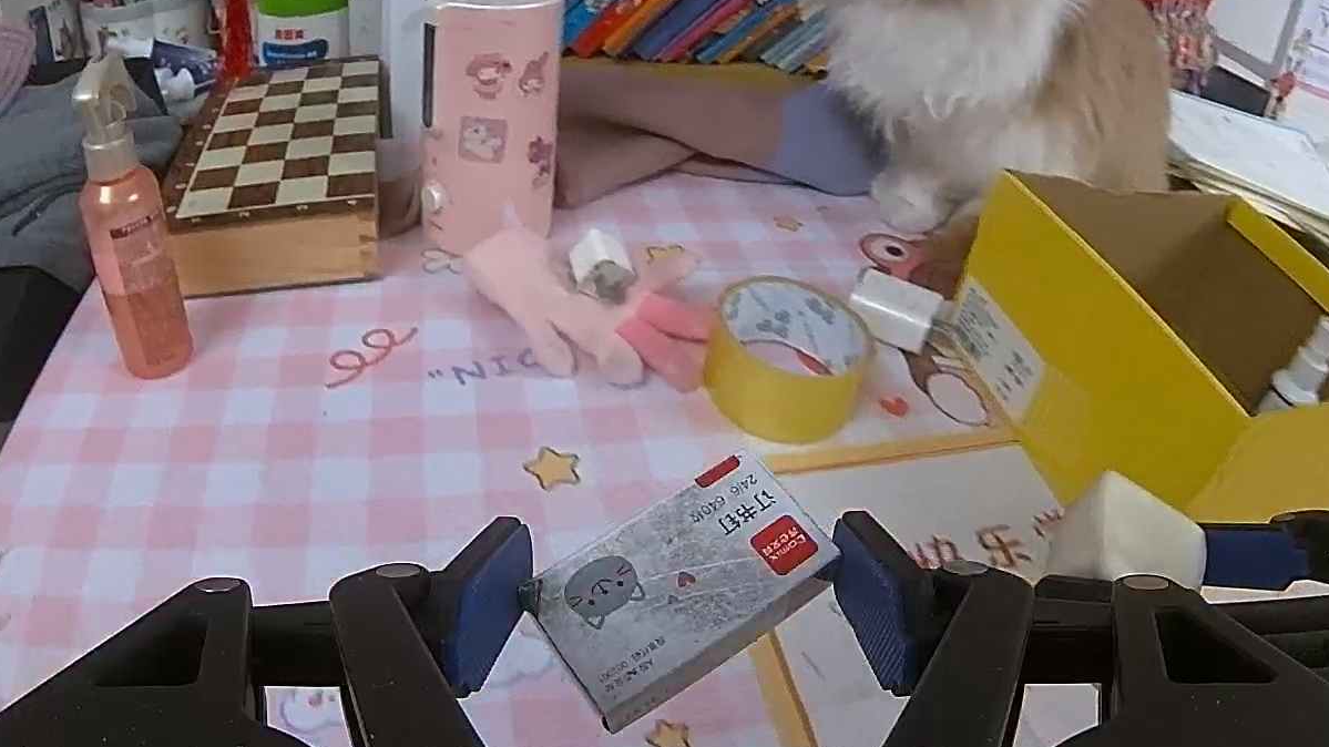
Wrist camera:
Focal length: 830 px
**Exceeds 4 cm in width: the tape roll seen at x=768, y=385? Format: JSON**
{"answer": true}

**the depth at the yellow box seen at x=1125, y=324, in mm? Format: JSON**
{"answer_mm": 358}

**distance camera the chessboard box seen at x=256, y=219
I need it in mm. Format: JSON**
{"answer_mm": 426}

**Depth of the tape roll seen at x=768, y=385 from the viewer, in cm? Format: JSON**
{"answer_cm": 40}

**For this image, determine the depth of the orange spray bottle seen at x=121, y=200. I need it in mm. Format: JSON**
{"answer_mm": 321}

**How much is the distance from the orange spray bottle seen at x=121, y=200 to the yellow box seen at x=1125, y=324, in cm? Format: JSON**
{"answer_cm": 48}

